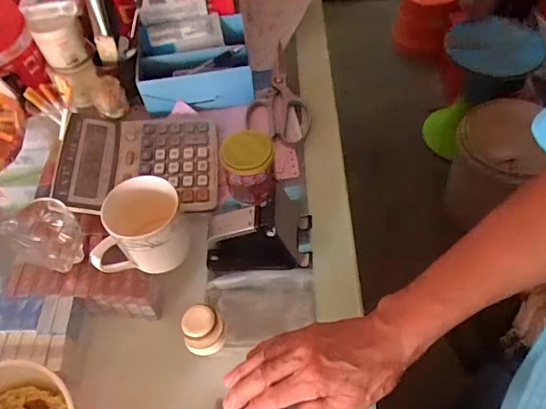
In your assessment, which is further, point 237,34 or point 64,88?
point 237,34

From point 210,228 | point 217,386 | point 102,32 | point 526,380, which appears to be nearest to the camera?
point 526,380

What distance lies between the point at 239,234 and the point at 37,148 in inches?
33.87

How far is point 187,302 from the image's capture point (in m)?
0.749

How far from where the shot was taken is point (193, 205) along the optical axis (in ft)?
1.911

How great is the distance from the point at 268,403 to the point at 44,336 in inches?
16.94

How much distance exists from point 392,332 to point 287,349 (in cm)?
10.0

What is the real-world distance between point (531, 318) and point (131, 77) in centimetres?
58.1

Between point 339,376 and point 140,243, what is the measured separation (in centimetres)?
23.1

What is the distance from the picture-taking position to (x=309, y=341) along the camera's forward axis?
0.425 metres

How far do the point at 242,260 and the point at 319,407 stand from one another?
18.1 centimetres

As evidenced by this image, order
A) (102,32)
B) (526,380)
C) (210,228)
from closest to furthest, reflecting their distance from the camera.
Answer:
(526,380)
(210,228)
(102,32)

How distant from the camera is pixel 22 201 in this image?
4.257 ft

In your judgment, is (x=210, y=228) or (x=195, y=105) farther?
(x=195, y=105)

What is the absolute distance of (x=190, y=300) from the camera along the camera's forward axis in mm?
747

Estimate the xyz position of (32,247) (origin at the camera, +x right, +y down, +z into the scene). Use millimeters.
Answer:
(-281, 50, 554)

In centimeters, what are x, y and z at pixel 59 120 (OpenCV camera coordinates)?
(-29.4, -11.7, 65.6)

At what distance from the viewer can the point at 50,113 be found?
65.2 centimetres

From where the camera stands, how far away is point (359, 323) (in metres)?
0.446

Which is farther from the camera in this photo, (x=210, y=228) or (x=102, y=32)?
(x=102, y=32)

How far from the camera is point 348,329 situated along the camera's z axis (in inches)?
17.31

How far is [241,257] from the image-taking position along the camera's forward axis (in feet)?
1.771

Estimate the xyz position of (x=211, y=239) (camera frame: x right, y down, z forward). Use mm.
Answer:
(-69, 40, 532)
